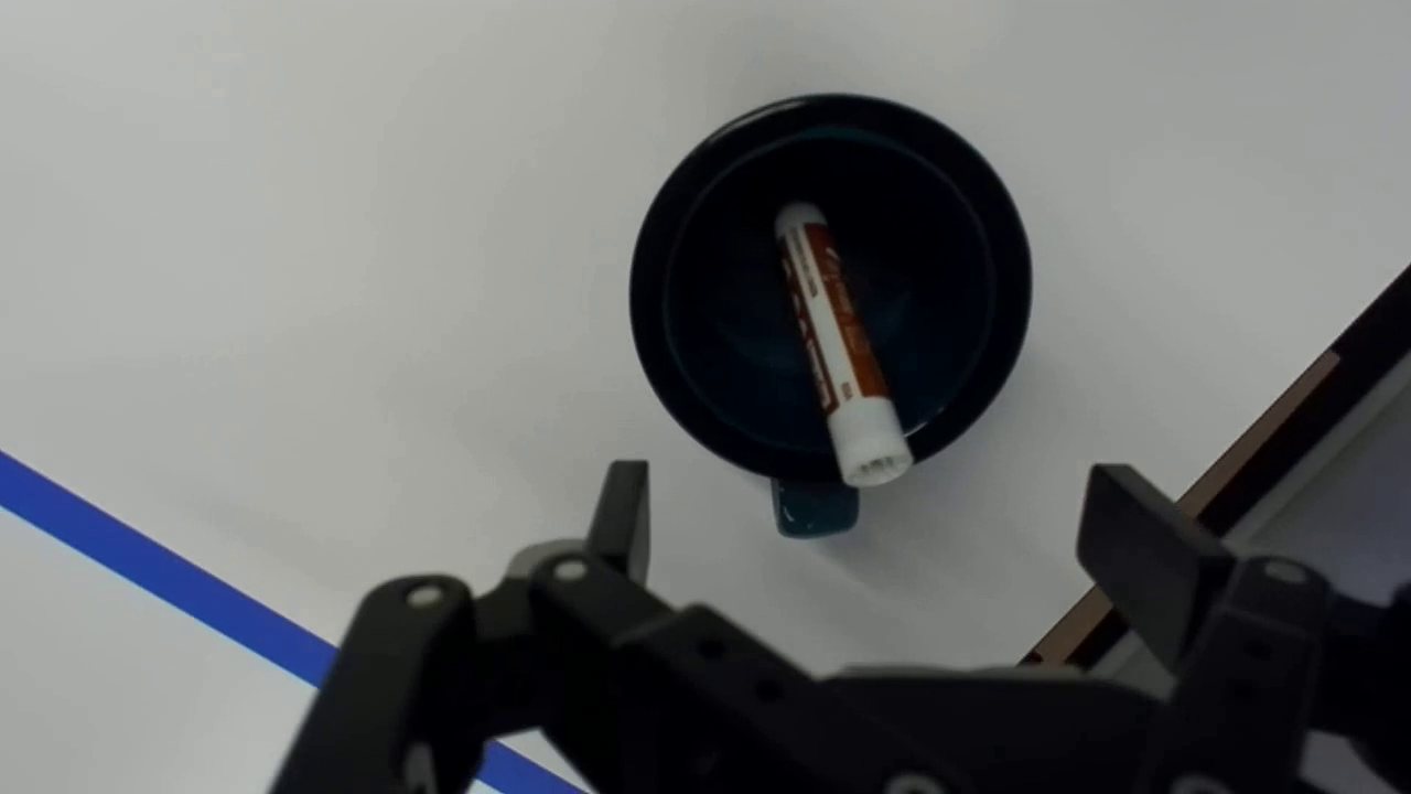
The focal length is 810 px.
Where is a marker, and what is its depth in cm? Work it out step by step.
Pixel: (836, 320)
Endpoints: (809, 353), (865, 334)
Size in the image = √((865 - 809)² + (353 - 334)²) = 59 px
Physical size ≈ 1.6 cm
Distance from the camera = focal length · physical size / size in the image = 810 · 1.6 / 59 = 22.0 cm
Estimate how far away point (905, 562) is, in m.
0.326
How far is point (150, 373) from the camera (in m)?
0.314
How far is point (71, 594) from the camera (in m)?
0.345
